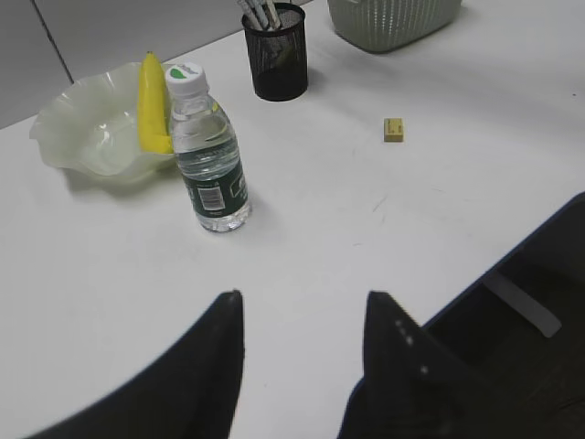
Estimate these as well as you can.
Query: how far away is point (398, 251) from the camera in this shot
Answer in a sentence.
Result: Its depth is about 43.1 cm.
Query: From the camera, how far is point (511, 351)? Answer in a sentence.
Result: The camera is 106.4 cm from point (511, 351).
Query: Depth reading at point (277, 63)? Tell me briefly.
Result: About 58.0 cm from the camera.
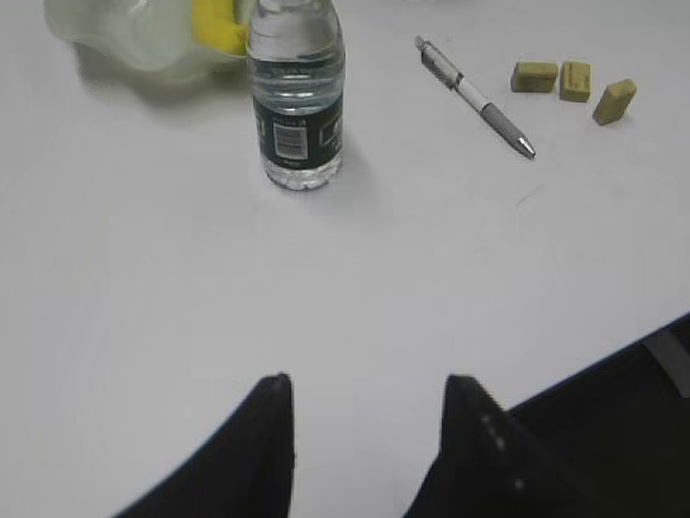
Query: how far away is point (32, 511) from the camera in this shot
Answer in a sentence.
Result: Its depth is about 32.7 cm.
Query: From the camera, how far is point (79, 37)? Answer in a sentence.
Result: The camera is 45.8 cm from point (79, 37).
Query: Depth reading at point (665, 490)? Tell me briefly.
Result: About 102.6 cm from the camera.
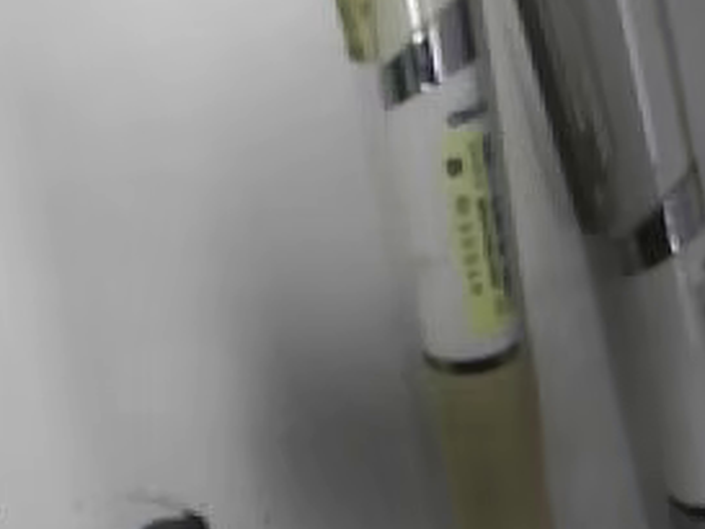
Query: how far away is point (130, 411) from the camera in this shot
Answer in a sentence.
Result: Its depth is about 16.0 cm.
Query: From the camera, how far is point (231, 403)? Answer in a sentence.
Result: The camera is 15.8 cm from point (231, 403).
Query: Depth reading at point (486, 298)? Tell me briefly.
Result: About 14.1 cm from the camera.
